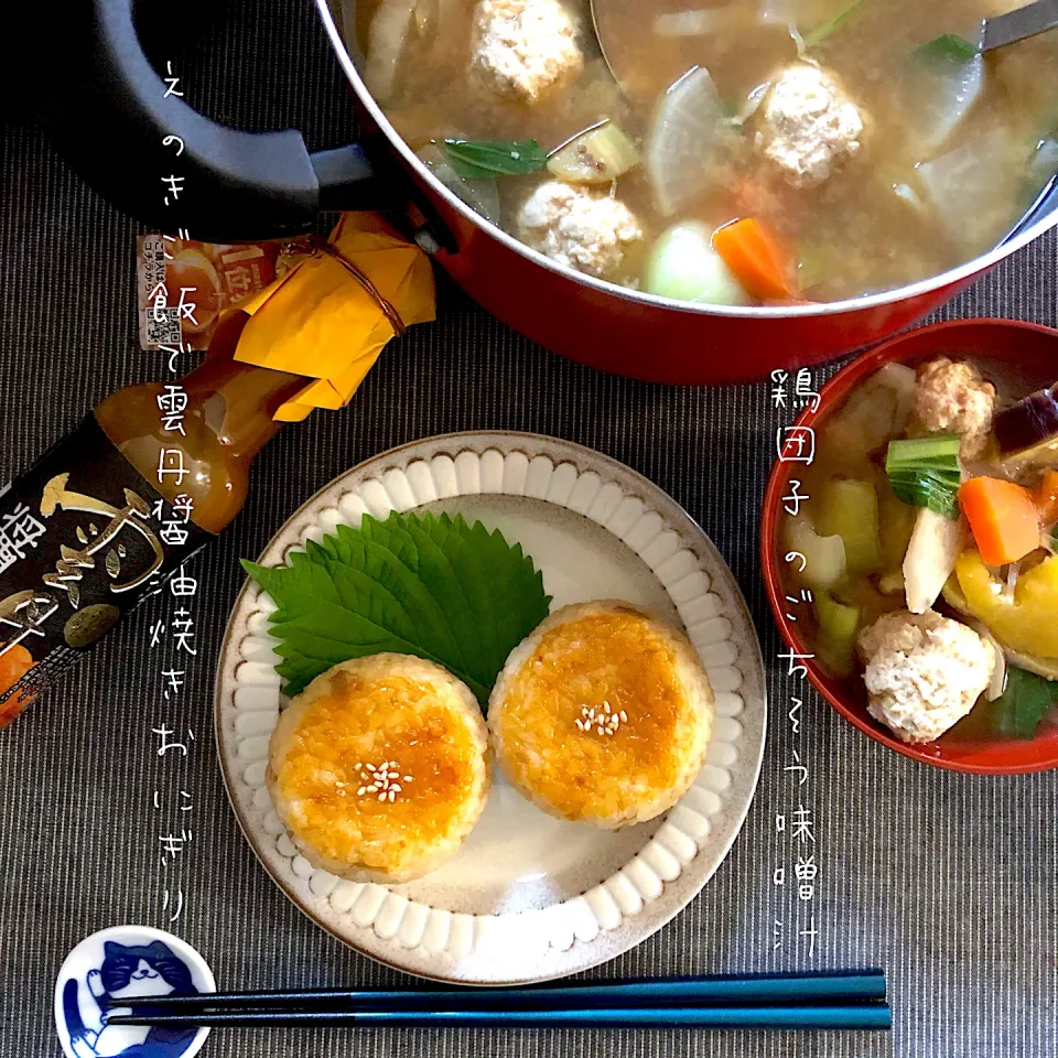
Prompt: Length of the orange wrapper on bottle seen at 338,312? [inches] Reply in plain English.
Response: 2.4 inches.

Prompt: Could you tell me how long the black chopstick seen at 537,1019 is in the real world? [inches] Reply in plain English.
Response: I'd say 8.9 inches.

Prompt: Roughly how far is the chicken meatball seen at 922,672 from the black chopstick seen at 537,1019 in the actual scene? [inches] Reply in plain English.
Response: They're about 5.9 inches apart.

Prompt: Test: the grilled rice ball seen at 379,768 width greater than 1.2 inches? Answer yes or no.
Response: yes

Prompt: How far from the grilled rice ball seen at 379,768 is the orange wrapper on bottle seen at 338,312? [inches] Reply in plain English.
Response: roughly 5.0 inches

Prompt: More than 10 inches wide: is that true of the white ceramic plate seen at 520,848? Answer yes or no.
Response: no

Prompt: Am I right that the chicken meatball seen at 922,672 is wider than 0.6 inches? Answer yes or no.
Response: yes

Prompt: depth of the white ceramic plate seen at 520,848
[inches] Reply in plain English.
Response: The depth is 18.8 inches.

